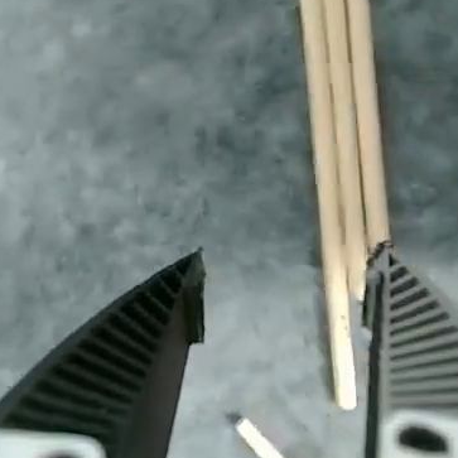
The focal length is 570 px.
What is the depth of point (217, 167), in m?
0.16
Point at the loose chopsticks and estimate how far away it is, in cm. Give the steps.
Pixel: (341, 133)
Edge pixels: (313, 146), (380, 140)
Size in pixels = sqrt((380 - 313)^2 + (146 - 140)^2) = 67 px
True size: about 1.7 cm
Depth = focal length * true size / size in pixels = 570 * 1.7 / 67 = 14.5 cm
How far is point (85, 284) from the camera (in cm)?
17.0
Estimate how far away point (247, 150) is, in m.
0.16
